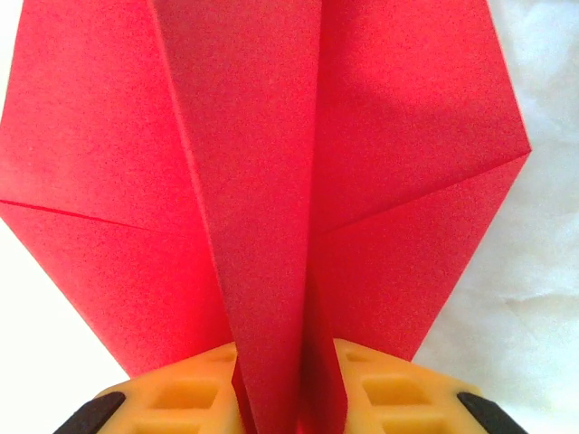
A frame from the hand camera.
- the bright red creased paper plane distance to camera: 3.2 in
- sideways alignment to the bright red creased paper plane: Right by 0.5 in
